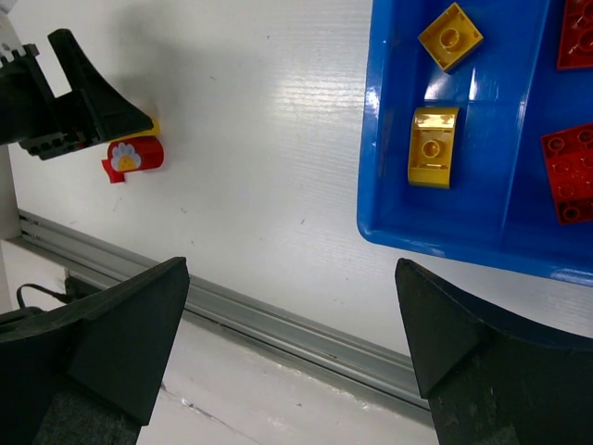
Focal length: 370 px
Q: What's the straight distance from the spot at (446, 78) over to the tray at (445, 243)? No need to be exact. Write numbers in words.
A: one hundred thirty-two millimetres
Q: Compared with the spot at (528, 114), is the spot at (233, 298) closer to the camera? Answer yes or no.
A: no
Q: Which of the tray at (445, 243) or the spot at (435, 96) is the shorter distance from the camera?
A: the tray at (445, 243)
